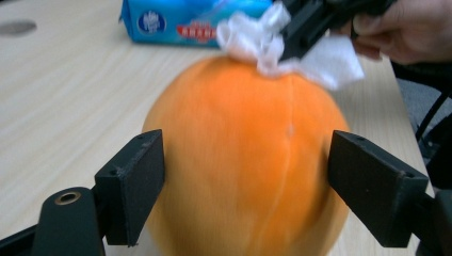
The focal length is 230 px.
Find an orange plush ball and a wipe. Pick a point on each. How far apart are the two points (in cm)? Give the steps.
Orange plush ball: pixel (248, 202), depth ≈ 9.2 cm
Wipe: pixel (249, 40), depth ≈ 11.8 cm
Offset in the image plane ≈ 7.5 cm
Depth offset = 11.8 - 9.2 = 2.6 cm
Straight-line distance = √(offset in the image plane² + depth offset²) = √(7.5² + 2.6²) = 7.9 cm
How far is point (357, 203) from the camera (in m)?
0.077
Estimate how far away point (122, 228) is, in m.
0.063
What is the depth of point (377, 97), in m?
0.283
